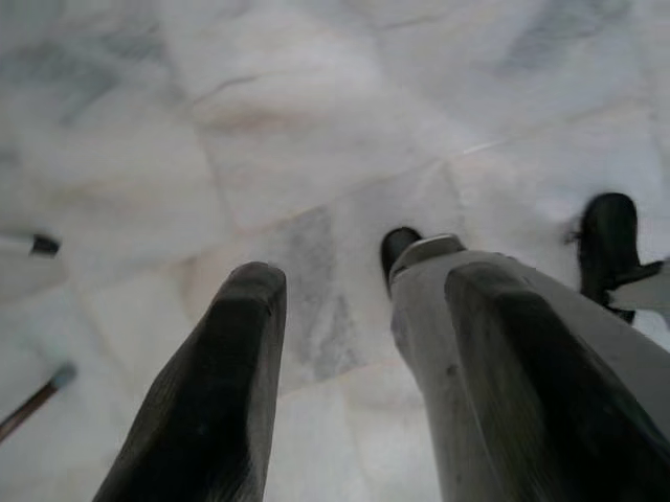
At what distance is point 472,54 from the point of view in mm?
568

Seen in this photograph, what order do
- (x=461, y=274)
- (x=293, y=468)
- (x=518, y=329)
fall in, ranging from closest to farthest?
(x=518, y=329)
(x=461, y=274)
(x=293, y=468)

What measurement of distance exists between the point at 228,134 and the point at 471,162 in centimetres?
34.2

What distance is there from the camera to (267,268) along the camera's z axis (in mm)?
93

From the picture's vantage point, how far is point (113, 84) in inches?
23.71

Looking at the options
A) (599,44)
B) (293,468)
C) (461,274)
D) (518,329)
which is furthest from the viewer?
(293,468)

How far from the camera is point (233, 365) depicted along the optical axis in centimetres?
6.1

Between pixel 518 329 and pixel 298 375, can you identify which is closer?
pixel 518 329

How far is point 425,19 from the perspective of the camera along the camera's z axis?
56.6 centimetres

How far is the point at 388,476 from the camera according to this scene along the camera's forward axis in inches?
25.68

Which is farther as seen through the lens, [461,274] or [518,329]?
[461,274]

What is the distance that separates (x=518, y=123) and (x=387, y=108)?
178mm

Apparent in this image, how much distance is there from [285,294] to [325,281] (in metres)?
0.524

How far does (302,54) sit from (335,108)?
8.5cm

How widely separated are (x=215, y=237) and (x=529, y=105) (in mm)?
475

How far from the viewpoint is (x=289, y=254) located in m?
0.620

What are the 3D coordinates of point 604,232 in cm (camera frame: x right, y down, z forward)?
(35.5, -2.6, 56.9)

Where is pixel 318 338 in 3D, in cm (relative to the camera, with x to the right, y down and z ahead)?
(-3.1, 12.8, 63.2)

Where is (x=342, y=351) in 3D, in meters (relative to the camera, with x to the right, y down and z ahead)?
(0.005, 0.148, 0.632)

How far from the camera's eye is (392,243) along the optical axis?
0.598m

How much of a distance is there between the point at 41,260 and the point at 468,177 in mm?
646

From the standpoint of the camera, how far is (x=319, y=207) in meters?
0.608
